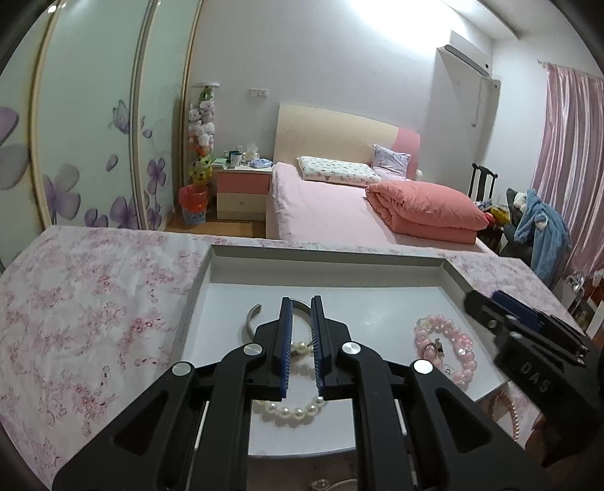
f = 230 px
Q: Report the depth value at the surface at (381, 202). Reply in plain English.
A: Along the camera's viewing axis, the surface at (381, 202) is 1353 mm out.
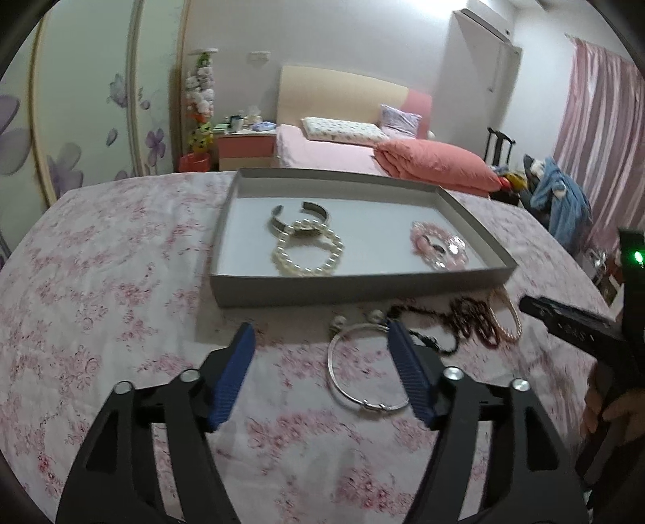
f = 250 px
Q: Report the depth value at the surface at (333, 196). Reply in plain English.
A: Along the camera's viewing axis, the surface at (333, 196) is 342 mm out.
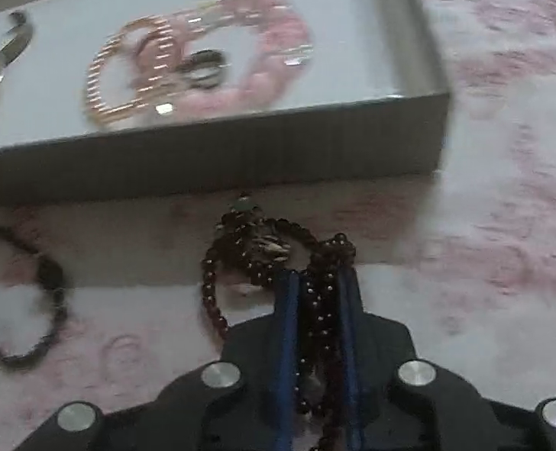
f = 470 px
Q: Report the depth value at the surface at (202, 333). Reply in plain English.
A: Along the camera's viewing axis, the surface at (202, 333) is 132 mm out.
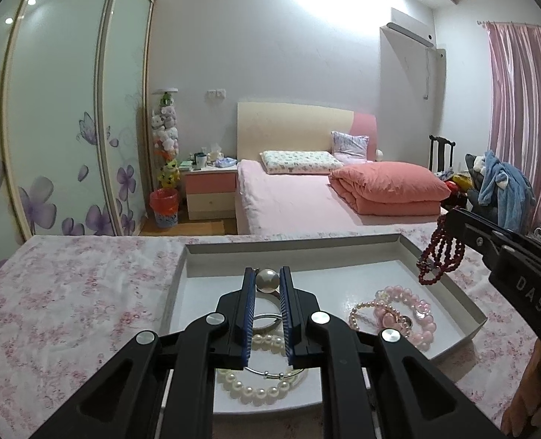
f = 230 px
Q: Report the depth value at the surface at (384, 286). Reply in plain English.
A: Along the camera's viewing axis, the surface at (384, 286) is 264 mm out.
